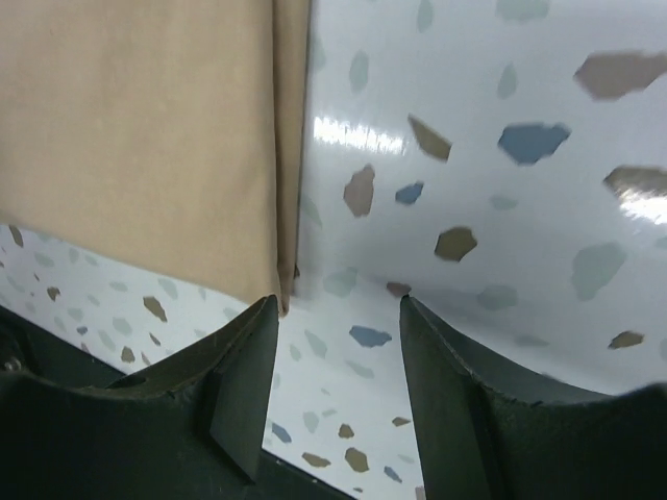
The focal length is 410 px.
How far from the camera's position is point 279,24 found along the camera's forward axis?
13.6 cm

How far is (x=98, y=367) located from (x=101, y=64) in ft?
0.761

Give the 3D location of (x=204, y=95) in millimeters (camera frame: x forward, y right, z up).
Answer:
(164, -55, 65)

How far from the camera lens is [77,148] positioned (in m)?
0.209

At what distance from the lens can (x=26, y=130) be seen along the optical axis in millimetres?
221

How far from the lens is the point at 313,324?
194 millimetres

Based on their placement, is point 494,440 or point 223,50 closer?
point 494,440

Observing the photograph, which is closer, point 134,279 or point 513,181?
point 513,181

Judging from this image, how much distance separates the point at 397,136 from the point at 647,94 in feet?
0.227

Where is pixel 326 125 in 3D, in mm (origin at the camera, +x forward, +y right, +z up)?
(148, -5, 47)

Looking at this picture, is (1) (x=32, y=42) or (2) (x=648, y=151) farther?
(1) (x=32, y=42)

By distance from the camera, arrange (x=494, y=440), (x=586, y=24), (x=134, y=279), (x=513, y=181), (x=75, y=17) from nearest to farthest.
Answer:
(x=494, y=440) → (x=586, y=24) → (x=513, y=181) → (x=75, y=17) → (x=134, y=279)

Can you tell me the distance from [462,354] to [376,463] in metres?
0.157

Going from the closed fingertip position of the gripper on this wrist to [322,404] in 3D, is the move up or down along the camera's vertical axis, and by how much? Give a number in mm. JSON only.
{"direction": "down", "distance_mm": 61}

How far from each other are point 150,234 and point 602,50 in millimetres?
198

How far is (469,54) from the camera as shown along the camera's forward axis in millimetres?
119

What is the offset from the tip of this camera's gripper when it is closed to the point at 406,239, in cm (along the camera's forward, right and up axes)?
(0.4, 2.6, 2.4)

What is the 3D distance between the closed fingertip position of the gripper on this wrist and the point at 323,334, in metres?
0.049

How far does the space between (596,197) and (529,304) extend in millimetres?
43

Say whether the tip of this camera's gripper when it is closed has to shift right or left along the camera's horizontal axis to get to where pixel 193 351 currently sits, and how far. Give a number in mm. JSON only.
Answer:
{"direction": "left", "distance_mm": 32}

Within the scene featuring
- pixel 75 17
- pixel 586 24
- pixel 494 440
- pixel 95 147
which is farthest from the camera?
pixel 95 147

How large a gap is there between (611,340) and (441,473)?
0.283 feet

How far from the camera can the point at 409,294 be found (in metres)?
0.163

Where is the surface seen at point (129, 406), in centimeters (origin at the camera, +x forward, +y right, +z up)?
(4.6, -2.4, -1.7)

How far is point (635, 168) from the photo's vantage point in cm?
11.3

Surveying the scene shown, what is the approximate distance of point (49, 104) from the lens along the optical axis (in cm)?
20.5

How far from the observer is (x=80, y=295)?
0.280 meters
